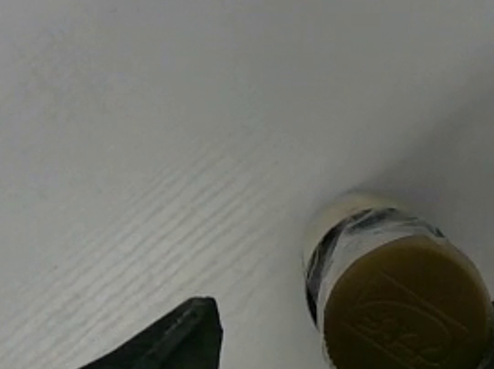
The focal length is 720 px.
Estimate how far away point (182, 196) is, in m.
0.26
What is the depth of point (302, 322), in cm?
26.5
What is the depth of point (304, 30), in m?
0.26
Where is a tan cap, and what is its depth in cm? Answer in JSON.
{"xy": [410, 309], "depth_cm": 11.6}
